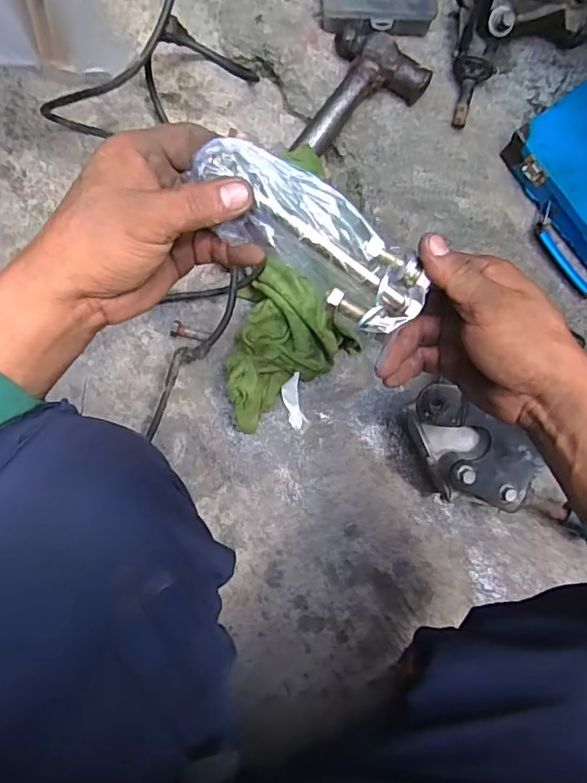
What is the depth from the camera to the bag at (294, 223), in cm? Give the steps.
Opposite edges: (193, 155), (423, 307)
Actual size across the line of sight ≈ 16.4 cm
Size in the image = √((423 − 193)² + (307 − 155)²) = 276 px
Focal length ≈ 550 px
Distance from the camera = focal length × actual size ÷ size in the image = 550 × 16.4 ÷ 276 = 32.7 cm
